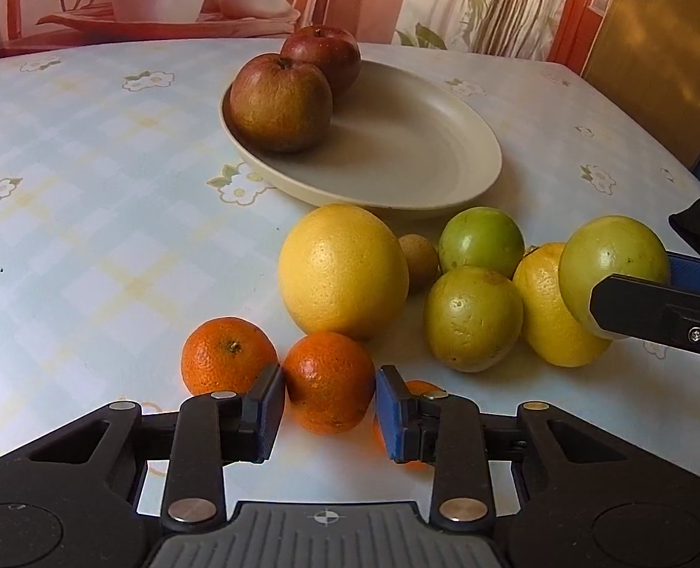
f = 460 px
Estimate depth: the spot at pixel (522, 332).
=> 213 mm
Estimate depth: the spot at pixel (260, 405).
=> 112 mm
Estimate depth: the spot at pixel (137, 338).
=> 190 mm
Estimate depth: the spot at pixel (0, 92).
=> 295 mm
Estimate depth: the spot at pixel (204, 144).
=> 287 mm
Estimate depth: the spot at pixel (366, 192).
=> 277 mm
